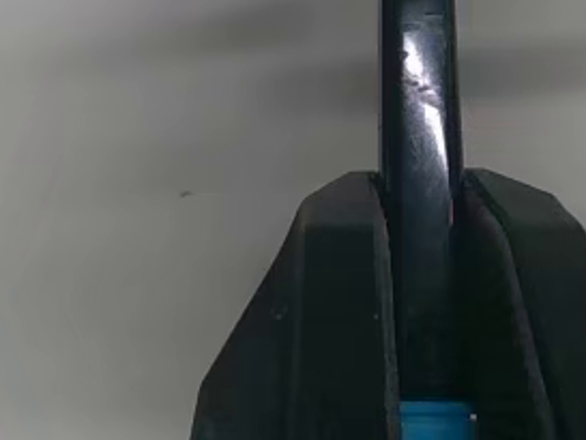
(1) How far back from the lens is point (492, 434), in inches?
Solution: 2.9in.
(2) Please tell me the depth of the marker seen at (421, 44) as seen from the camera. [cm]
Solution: 9.8cm.
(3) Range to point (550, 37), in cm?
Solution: 17.2cm.
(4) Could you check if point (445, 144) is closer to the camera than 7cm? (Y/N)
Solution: N.
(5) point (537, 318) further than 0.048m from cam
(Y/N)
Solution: Y.
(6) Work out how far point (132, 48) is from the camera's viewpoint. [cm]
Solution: 22.2cm.
